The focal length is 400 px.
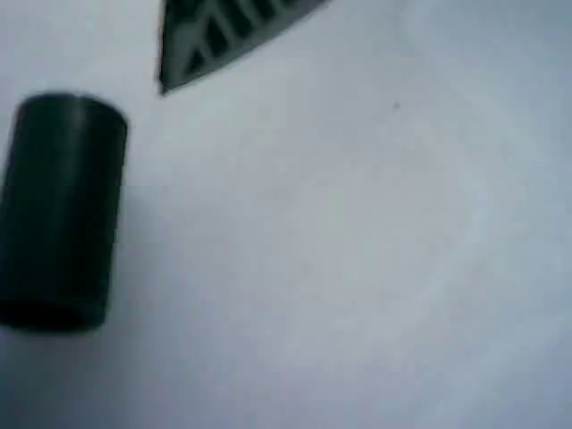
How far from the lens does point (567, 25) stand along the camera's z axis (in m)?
0.148

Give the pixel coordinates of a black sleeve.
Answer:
(62, 211)
